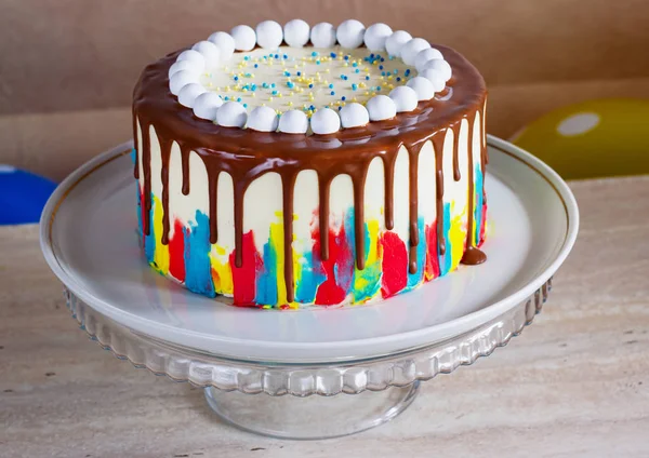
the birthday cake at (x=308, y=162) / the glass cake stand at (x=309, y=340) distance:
9.5 cm
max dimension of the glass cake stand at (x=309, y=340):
26.4 cm
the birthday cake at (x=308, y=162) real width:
19.8 cm
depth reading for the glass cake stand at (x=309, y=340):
74.4 cm
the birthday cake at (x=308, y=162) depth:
75.1 cm
